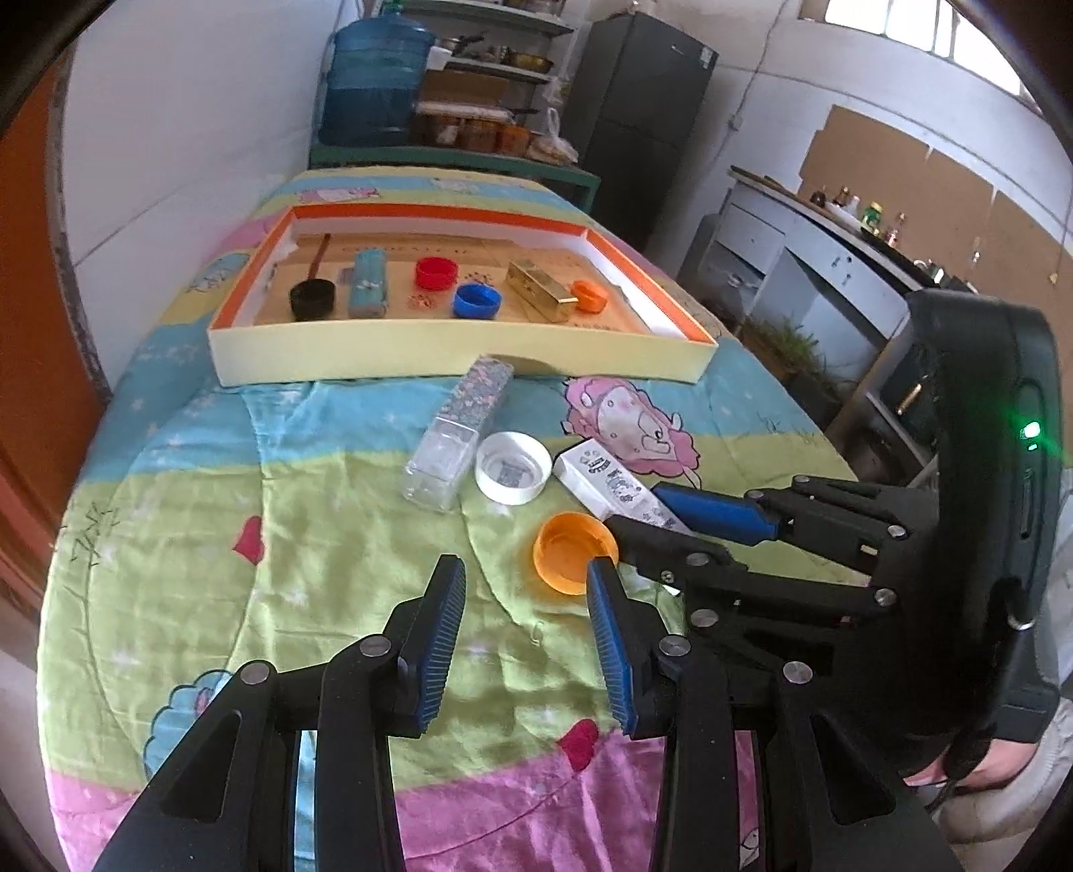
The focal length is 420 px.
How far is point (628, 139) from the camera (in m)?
1.62
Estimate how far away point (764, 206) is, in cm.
107.2
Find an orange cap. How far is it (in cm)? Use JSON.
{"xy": [571, 537], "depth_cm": 15.4}
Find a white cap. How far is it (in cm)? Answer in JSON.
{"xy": [512, 470], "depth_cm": 17.1}
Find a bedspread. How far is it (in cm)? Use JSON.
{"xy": [236, 525], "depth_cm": 12.4}
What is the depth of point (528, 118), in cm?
163.0
